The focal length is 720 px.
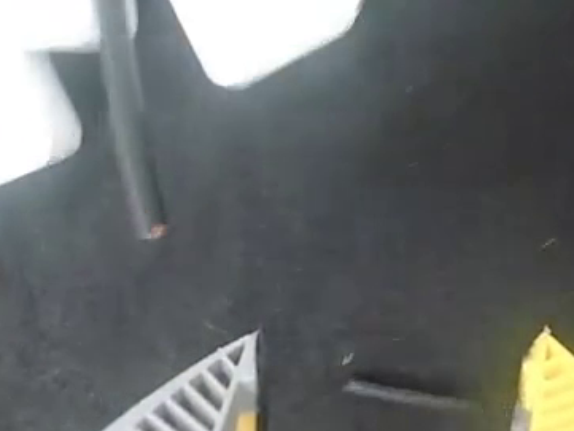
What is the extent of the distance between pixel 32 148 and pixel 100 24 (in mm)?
30

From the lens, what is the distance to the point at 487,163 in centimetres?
15.5

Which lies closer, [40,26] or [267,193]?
[40,26]

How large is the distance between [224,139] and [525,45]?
0.065m

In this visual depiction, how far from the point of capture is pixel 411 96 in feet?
0.498

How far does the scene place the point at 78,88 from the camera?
0.154 m

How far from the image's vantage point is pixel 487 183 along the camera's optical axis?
0.156 meters

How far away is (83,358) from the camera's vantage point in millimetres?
173

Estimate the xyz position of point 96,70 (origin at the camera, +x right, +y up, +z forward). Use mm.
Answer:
(-39, 29, 153)

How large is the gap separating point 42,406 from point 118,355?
2.4 centimetres

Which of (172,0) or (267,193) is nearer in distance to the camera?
(172,0)

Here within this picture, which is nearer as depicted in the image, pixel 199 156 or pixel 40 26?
pixel 40 26

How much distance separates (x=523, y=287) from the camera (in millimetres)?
162

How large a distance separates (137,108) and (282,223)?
0.170 feet

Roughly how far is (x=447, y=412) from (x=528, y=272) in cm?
4.0

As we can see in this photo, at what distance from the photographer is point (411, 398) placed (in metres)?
0.172

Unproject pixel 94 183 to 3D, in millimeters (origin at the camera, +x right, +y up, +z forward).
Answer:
(-41, 7, 160)

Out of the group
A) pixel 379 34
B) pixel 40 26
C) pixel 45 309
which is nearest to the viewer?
pixel 40 26

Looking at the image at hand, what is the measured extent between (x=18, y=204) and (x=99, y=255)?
0.066ft

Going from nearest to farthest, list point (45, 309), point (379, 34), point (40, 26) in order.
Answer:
point (40, 26) < point (379, 34) < point (45, 309)

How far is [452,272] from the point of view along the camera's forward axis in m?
0.162

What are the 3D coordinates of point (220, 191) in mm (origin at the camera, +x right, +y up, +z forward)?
(-14, 5, 160)

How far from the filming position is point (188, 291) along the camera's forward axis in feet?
0.546
